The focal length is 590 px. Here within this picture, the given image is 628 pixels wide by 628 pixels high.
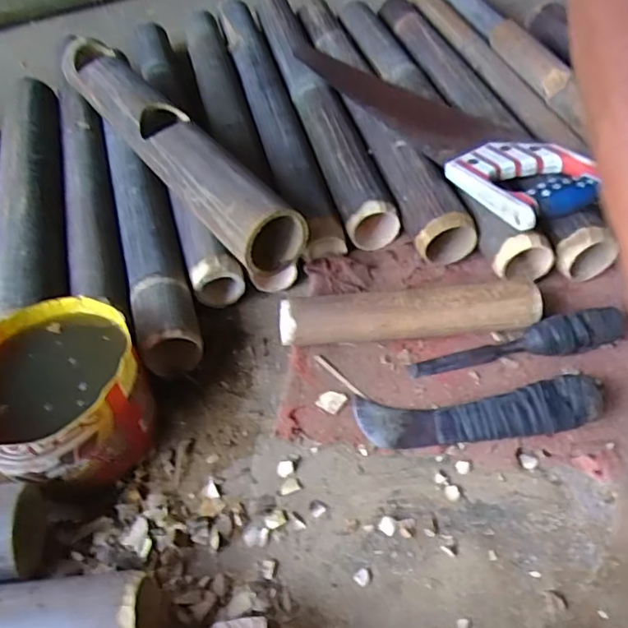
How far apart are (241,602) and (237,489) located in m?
0.094

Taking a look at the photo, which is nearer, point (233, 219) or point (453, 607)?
point (453, 607)

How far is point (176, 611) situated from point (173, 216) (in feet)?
1.346

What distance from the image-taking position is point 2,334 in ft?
1.735

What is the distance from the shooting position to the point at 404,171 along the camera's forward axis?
26.18 inches

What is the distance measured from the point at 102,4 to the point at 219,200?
0.976 m

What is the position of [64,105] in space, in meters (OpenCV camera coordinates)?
(-0.356, -0.297, 0.841)

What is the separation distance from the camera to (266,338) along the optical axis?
2.010 ft

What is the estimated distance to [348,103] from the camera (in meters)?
0.793

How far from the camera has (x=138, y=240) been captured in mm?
637

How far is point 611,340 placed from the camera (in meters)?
0.558

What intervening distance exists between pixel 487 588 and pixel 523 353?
0.213 metres

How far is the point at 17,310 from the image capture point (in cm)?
54.6

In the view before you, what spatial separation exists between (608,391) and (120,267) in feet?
1.609

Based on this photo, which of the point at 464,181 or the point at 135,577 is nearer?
the point at 135,577

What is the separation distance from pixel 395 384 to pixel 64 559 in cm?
31.4

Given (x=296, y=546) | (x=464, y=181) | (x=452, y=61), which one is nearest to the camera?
(x=296, y=546)

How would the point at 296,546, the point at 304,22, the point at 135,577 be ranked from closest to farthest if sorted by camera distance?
the point at 135,577, the point at 296,546, the point at 304,22

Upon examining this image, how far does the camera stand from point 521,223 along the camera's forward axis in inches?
22.28

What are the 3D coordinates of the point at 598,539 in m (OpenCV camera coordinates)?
(0.221, 0.175, 0.458)

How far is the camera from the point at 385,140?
0.706 metres

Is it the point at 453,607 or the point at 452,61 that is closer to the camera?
the point at 453,607

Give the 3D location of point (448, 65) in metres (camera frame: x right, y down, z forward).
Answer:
(0.183, -0.338, 0.801)
